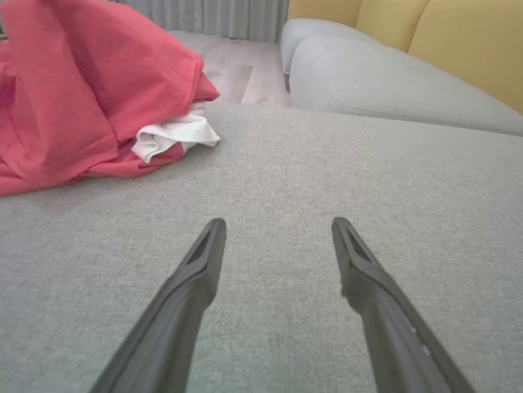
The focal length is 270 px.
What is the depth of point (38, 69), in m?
0.17
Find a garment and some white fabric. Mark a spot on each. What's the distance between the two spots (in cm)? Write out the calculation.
Garment: pixel (90, 76), depth ≈ 20.4 cm
White fabric: pixel (187, 129), depth ≈ 22.3 cm
Difference in the image plane ≈ 7.9 cm
Depth difference = 22.3 - 20.4 = 1.9 cm
Straight-line distance = √(difference in the image plane² + depth difference²) = √(7.9² + 1.9²) = 8.1 cm
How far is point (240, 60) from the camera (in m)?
2.31
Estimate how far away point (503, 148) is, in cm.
35.1
